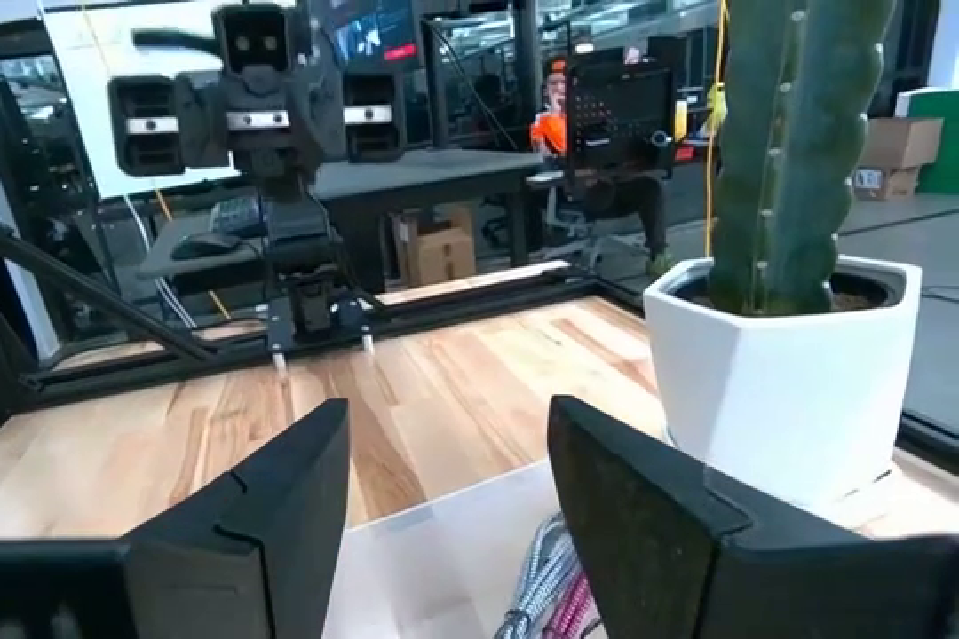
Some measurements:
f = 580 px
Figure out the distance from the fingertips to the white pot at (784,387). 27.8 centimeters
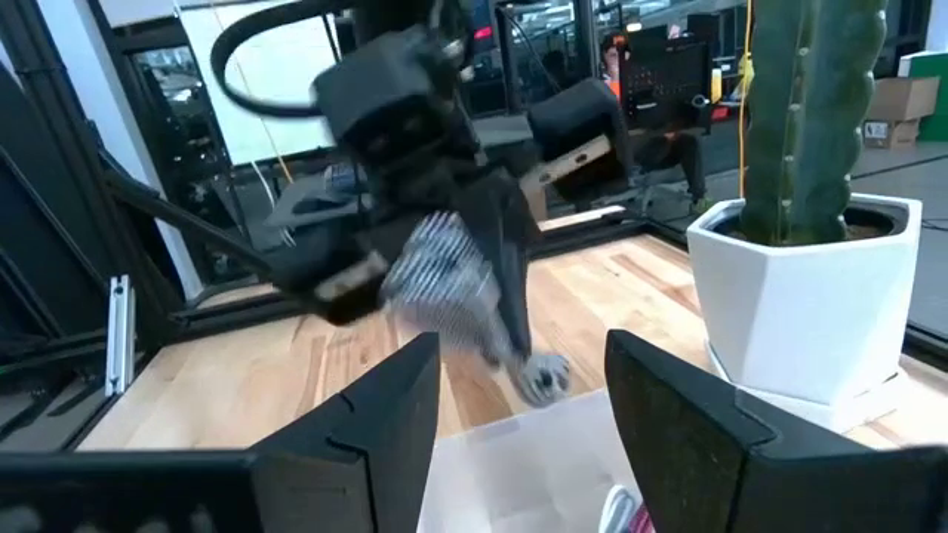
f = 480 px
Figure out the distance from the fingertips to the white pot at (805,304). 27.5 centimeters
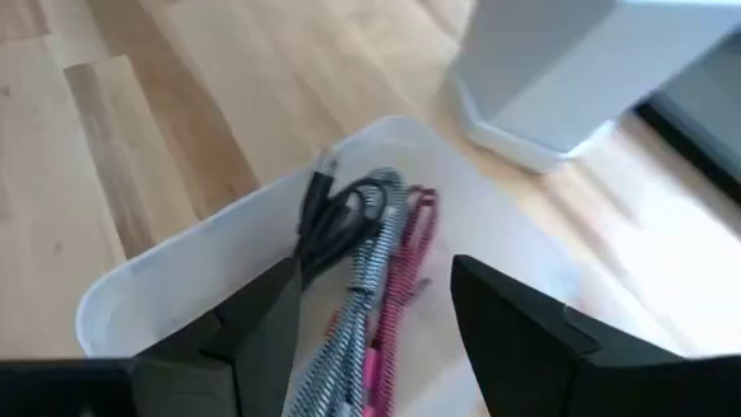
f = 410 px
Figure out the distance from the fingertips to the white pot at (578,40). 18.5 centimeters
